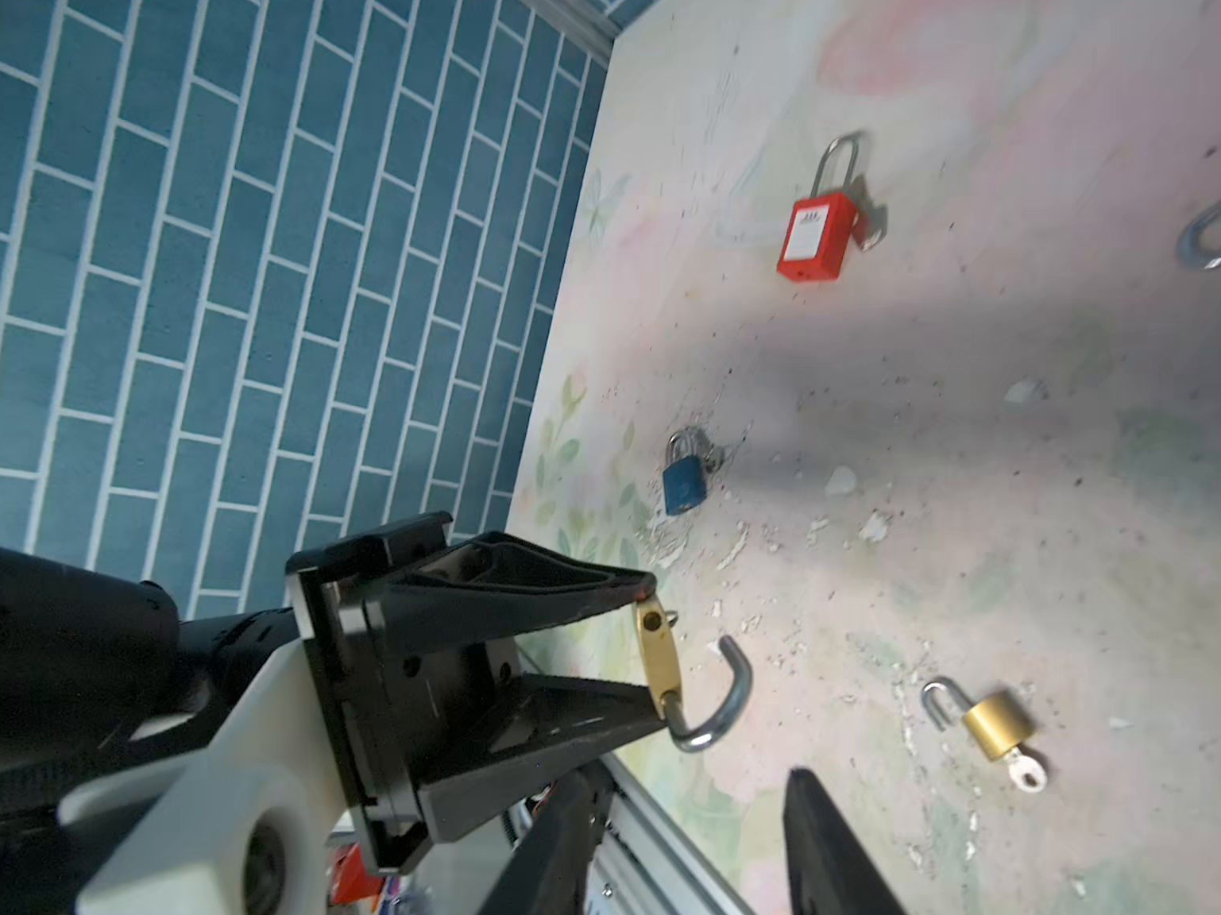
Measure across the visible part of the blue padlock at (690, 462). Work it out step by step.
Physical size ≈ 6.8 cm
Edges: (683, 513), (696, 426)
Size in the image = √((696 - 683)² + (513 - 426)²) = 88 px
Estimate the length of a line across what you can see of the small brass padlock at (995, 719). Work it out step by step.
Physical size ≈ 2.5 cm
Edges: (977, 744), (1012, 697)
Size in the image = √((1012 - 977)² + (744 - 697)²) = 59 px
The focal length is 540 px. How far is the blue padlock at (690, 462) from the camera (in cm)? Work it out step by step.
Depth = focal length · physical size / size in the image = 540 · 6.8 / 88 = 41.7 cm
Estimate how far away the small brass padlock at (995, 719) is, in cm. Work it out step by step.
Depth = focal length · physical size / size in the image = 540 · 2.5 / 59 = 22.9 cm
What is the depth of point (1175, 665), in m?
0.200
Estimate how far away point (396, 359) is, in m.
0.651
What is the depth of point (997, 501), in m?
0.256
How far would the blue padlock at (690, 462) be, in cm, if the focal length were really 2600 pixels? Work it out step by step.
Depth = focal length · physical size / size in the image = 2600 · 6.8 / 88 = 200.9 cm
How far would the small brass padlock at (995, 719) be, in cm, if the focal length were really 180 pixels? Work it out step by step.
Depth = focal length · physical size / size in the image = 180 · 2.5 / 59 = 7.6 cm
